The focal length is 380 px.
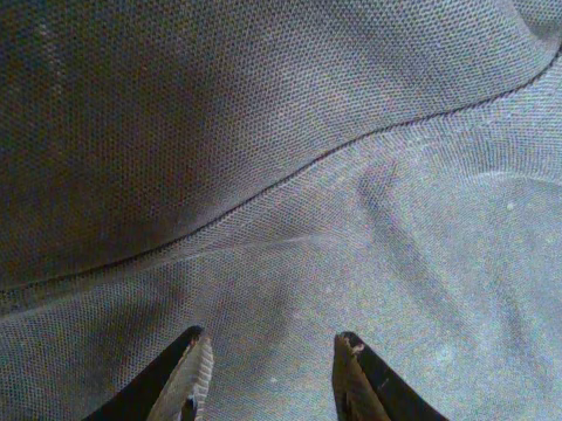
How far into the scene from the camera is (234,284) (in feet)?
0.402

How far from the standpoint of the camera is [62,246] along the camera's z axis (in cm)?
9.8

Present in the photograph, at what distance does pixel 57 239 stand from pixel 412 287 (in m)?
0.117

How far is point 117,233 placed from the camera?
101mm

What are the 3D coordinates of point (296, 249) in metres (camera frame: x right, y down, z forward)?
(0.005, 0.013, 0.125)

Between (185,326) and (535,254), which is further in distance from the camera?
(535,254)

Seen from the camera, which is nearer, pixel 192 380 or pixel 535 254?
pixel 192 380

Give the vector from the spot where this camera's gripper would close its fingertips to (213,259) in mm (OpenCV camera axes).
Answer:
(-18, -19, 23)

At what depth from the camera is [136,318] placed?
11.6 centimetres

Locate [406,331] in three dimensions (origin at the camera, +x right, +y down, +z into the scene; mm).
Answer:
(48, 46, 146)

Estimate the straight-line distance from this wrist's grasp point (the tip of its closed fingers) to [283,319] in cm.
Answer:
3.6

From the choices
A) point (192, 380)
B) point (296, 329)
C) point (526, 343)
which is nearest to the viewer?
point (192, 380)

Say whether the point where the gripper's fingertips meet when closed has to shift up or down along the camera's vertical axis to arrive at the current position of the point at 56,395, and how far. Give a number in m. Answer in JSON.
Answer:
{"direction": "down", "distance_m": 0.022}

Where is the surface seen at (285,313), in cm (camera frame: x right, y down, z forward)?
(0.1, 3.6, 13.1)

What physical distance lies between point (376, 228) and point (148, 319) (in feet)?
0.261

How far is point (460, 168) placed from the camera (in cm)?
12.9

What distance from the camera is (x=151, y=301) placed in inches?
4.56

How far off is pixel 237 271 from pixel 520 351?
133 mm

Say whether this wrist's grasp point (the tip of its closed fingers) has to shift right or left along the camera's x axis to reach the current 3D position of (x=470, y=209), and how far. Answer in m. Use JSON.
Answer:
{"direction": "right", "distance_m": 0.070}

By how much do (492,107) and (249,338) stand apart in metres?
0.107

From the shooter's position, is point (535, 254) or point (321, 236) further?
point (535, 254)

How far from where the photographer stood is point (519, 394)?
17.4 centimetres

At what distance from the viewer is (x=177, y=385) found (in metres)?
0.069

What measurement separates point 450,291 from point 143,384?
0.120m

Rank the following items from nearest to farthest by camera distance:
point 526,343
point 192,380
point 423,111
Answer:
point 192,380 < point 423,111 < point 526,343

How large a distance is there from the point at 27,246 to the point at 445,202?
129 millimetres

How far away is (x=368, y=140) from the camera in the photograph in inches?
4.50
